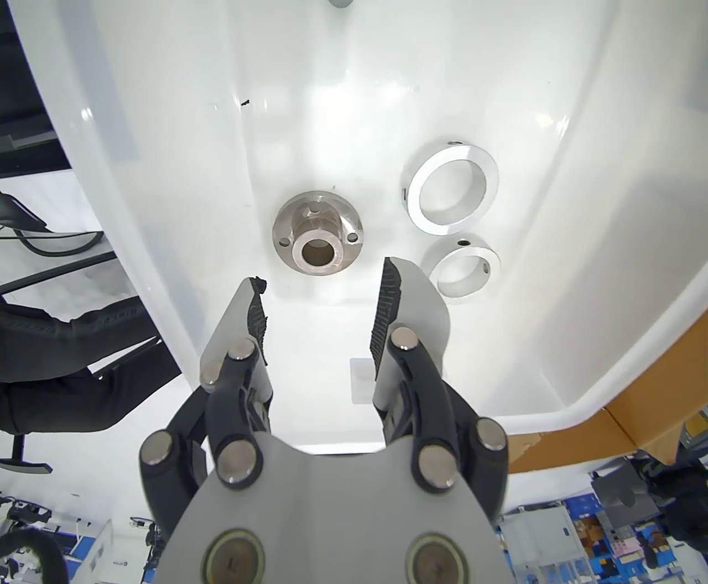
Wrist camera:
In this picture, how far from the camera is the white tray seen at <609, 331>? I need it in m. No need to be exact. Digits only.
0.17
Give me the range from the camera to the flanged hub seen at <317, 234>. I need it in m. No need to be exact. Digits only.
0.15
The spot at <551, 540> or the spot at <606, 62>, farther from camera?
spot at <551, 540>
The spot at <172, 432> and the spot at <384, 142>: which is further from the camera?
spot at <384, 142>
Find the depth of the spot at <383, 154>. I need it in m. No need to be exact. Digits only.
0.14
